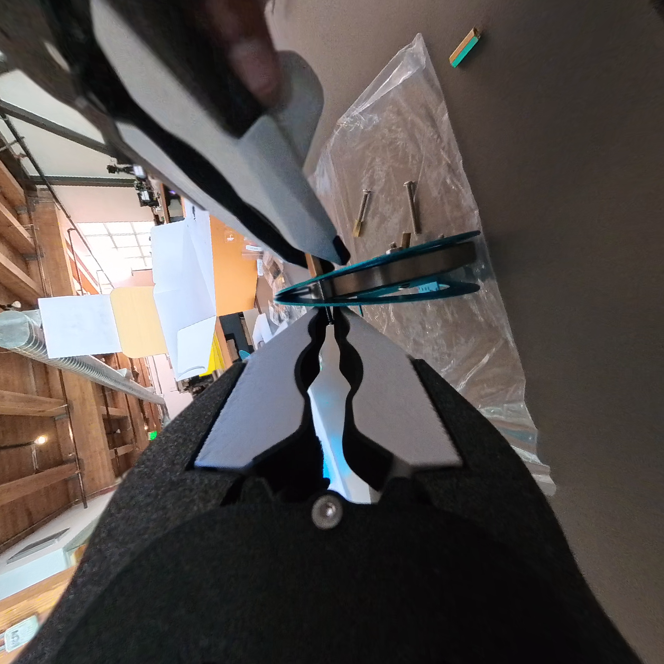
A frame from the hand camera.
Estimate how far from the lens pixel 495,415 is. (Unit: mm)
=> 186mm
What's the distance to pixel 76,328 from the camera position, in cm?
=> 109.6cm
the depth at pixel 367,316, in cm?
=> 28.4cm
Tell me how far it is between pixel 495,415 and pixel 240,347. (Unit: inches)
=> 52.5in
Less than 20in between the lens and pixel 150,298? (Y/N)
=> N
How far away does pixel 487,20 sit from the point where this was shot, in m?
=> 0.141m
